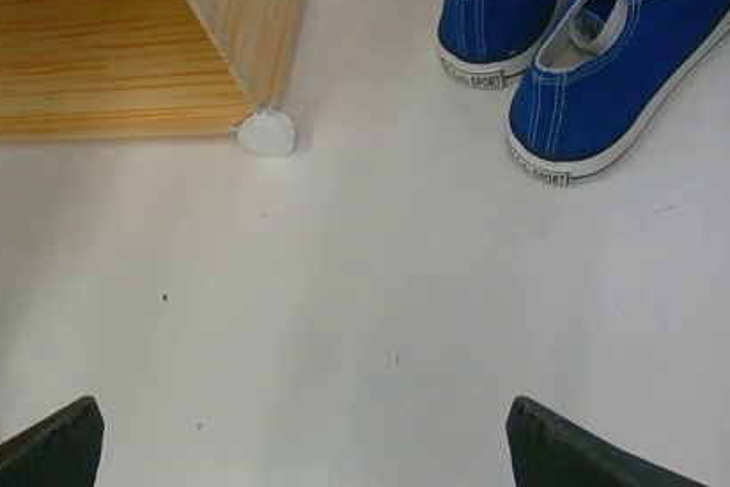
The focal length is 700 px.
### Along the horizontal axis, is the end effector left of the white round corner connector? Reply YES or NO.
NO

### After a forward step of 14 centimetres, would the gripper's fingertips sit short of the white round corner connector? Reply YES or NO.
YES

